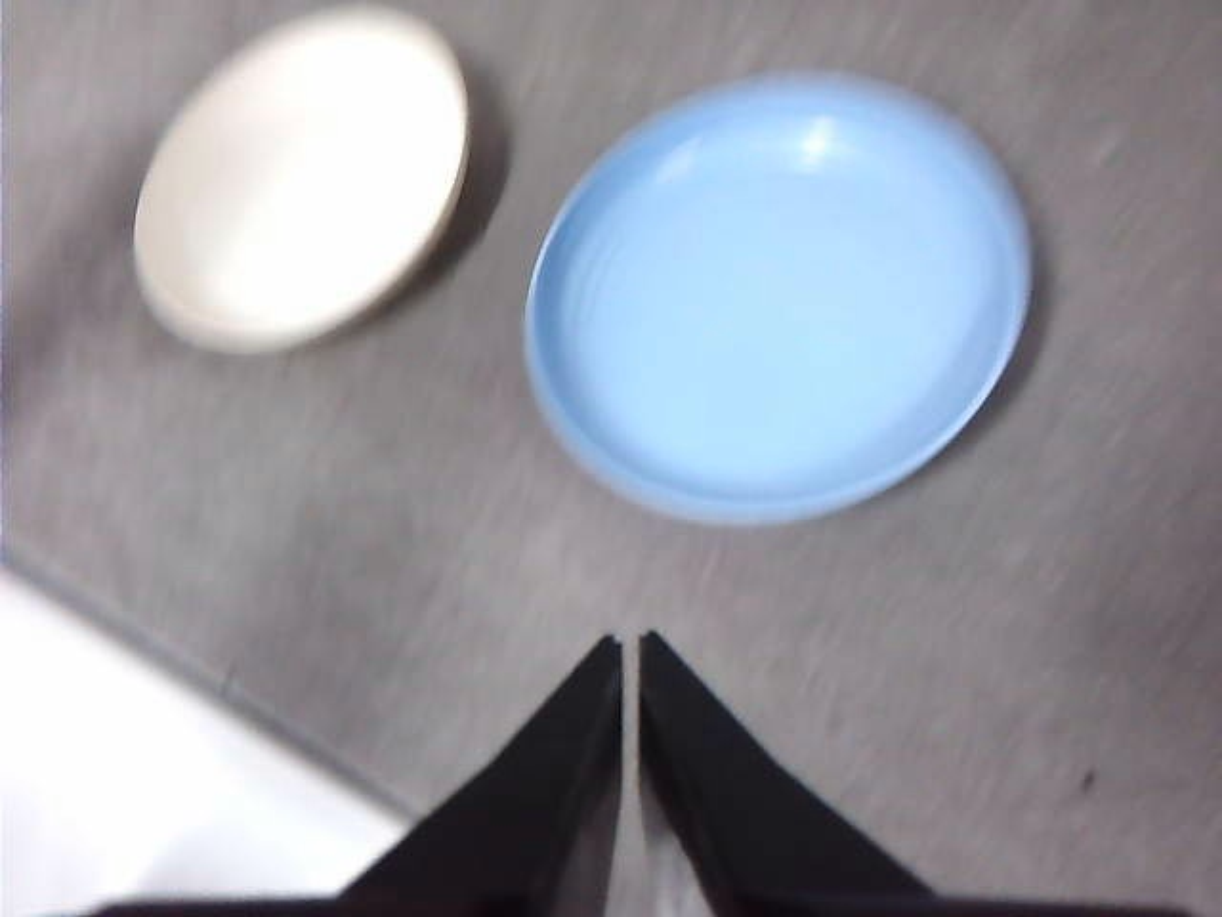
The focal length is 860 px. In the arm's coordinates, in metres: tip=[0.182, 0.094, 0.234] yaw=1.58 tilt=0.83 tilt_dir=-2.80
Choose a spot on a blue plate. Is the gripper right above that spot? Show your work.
Blue plate: pixel (781, 295)
Going straight down, the gripper lands at: (826, 761)
Error right in the picture ≈ 0.000 m
Error up in the picture ≈ 0.186 m
Picture right, in the arm's axes = (cos(yaw), sin(yaw)) = (cos(1.58), sin(1.58)) = (-0.009, 1.000)
Picture up, in the arm's axes = (-sin(yaw), cos(yaw)) = (-1.000, -0.009)
Move = error right × picture right + error up × picture up = 0.000 × (-0.009, 1.000) + 0.186 × (-1.000, -0.009) = (-0.186, -0.002) m
Goal = tip + move = (0.182, 0.094) + (-0.186, -0.002) = (-0.004, 0.092) m
Distance to move = √((-0.186)² + (-0.002)²) = 0.186 m
Lined up (within 0.02 m)? 0.186 ≥ 0.02, so no
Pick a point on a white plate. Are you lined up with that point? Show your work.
White plate: pixel (302, 176)
Going straight down, the gripper lands at: (826, 761)
Error right in the picture ≈ -0.250 m
Error up in the picture ≈ 0.302 m
Picture right, in the arm's axes = (cos(yaw), sin(yaw)) = (cos(1.58), sin(1.58)) = (-0.009, 1.000)
Picture up, in the arm's axes = (-sin(yaw), cos(yaw)) = (-1.000, -0.009)
Move = error right × picture right + error up × picture up = -0.250 × (-0.009, 1.000) + 0.302 × (-1.000, -0.009) = (-0.300, -0.253) m
Goal = tip + move = (0.182, 0.094) + (-0.300, -0.253) = (-0.118, -0.159) m
Distance to move = √((-0.300)² + (-0.253)²) = 0.392 m
Lined up (within 0.02 m)? 0.392 ≥ 0.02, so no
